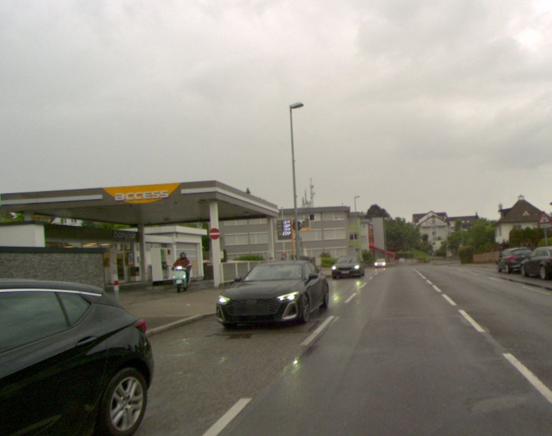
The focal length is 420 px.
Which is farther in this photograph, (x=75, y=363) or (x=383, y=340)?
(x=383, y=340)

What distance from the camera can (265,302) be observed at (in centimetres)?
902

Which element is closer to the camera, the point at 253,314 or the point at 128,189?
the point at 253,314

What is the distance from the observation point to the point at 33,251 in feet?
49.0

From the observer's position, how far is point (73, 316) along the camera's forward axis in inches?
157

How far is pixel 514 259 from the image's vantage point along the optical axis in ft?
71.0

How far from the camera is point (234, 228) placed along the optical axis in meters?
74.4

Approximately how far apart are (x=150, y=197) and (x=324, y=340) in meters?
16.9

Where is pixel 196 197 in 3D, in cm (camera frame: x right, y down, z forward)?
(-342, -90, 2265)

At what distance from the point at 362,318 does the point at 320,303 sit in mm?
1477

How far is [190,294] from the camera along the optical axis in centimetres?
1991

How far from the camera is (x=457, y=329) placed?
25.8ft

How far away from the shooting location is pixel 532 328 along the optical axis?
7.26 meters

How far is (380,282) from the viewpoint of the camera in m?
21.7

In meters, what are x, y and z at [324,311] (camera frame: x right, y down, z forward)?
(1.43, 2.68, 12.03)

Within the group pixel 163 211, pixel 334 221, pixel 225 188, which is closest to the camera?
pixel 225 188

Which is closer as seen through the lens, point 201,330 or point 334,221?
point 201,330

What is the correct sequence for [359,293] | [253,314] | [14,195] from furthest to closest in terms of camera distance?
[14,195], [359,293], [253,314]

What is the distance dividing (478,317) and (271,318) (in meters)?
4.76

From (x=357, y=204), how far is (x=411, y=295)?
46.7 metres

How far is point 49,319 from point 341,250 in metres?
69.2

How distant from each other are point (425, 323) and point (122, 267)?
94.6 feet

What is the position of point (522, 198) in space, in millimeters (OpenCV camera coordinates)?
(39660, -3629, 61040)
